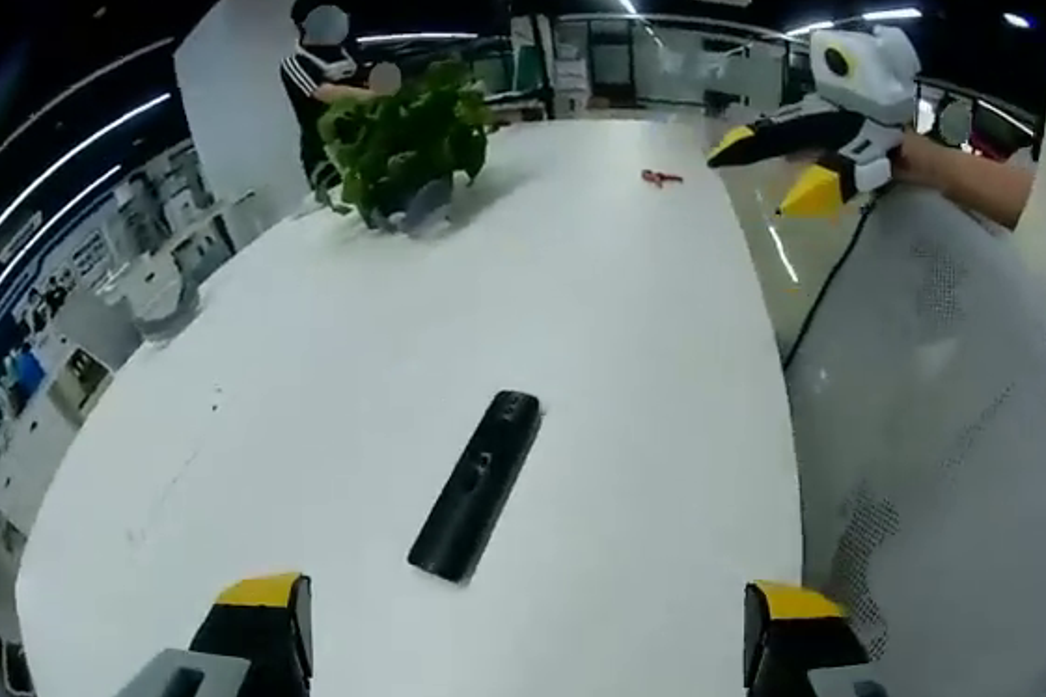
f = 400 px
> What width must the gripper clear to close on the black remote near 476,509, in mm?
approx. 41 millimeters
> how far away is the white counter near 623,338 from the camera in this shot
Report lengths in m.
approx. 0.360 meters
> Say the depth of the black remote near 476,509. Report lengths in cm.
approx. 24.5 centimeters
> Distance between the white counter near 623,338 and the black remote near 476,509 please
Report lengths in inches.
approx. 8.2 inches
